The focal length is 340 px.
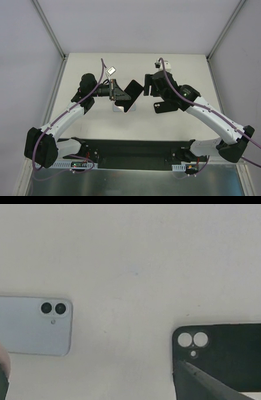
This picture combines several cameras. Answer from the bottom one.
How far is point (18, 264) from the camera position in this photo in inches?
16.94

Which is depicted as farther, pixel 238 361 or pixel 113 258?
pixel 113 258

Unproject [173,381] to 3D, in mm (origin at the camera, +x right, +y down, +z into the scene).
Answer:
(49, 92, 398)

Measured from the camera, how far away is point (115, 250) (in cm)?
42.6

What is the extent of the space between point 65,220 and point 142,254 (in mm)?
107

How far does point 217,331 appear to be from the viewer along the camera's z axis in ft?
1.32

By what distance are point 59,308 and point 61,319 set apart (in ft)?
0.04

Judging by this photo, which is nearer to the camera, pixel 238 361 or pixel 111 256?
pixel 238 361

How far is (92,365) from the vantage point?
40.5 centimetres

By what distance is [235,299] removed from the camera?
40.9 centimetres

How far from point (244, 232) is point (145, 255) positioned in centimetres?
11.6

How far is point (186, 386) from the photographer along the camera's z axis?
131 millimetres

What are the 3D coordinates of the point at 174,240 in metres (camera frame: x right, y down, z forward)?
(0.051, -0.073, 0.424)

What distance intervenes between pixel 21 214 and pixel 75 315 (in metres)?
0.15

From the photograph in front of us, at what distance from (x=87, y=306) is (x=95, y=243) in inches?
3.08

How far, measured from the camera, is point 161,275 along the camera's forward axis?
0.42 meters

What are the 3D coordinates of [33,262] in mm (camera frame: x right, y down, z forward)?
(-123, -50, 430)

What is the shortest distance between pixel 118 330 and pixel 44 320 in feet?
0.30

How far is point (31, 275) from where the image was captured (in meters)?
0.43

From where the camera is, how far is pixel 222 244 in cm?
42.0

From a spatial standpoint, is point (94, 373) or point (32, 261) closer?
point (94, 373)
